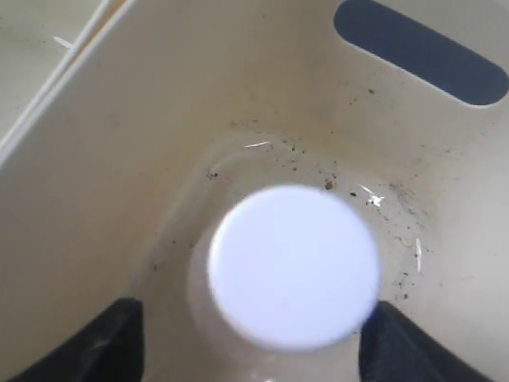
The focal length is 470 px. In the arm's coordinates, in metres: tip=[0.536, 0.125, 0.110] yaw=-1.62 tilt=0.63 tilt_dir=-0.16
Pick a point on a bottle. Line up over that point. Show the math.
Bottle: pixel (292, 266)
Spot straight below the gripper: (255, 331)
Gap right in the image: about 0.005 m
Gap up in the image: about 0.013 m
Image right, in the arm's axes = (cos(yaw), sin(yaw)) = (cos(-1.62), sin(-1.62)) = (-0.049, -0.999)
Image up, in the arm's axes = (-sin(yaw), cos(yaw)) = (0.999, -0.049)
Move = gap right * image right + gap up * image up = 0.005 * (-0.049, -0.999) + 0.013 * (0.999, -0.049) = (0.013, -0.006) m
Target = tip + move = (0.536, 0.125) + (0.013, -0.006) = (0.549, 0.119) m
Length of the move = sqrt(0.013^2 + (-0.006)^2) = 0.014 m
Already lined up (within 0.02 m)? 0.014 < 0.02, so yes
